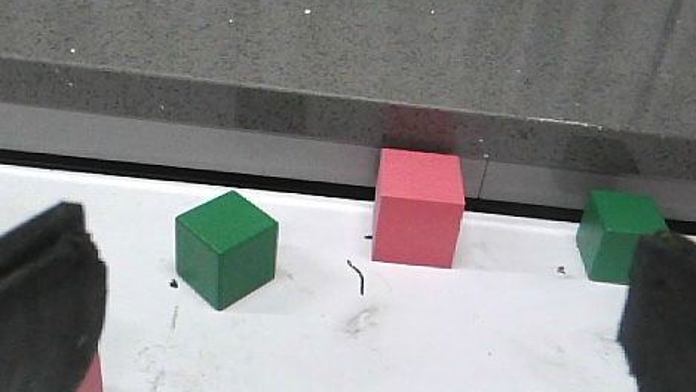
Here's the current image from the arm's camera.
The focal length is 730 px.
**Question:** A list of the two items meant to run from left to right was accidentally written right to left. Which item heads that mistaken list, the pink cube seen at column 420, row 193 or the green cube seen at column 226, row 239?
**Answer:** The pink cube.

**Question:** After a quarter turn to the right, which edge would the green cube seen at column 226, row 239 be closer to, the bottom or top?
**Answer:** Top.

